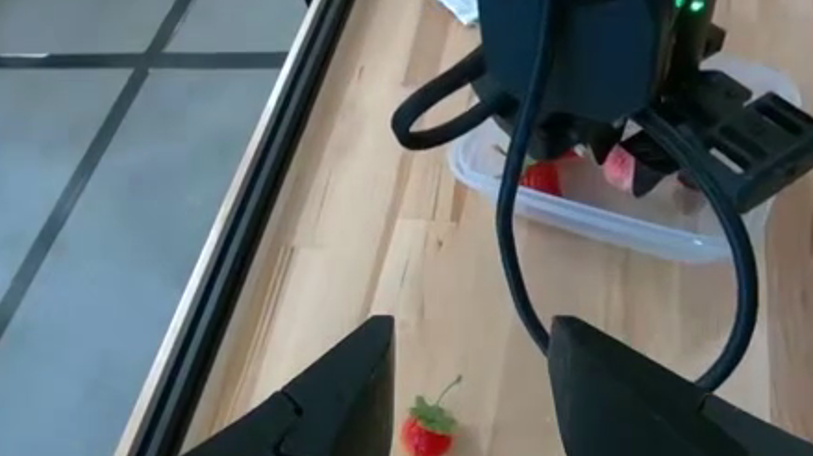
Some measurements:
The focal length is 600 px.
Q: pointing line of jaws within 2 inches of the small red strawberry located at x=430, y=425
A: No.
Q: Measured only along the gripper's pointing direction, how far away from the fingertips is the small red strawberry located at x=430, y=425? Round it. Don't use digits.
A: Seven inches.
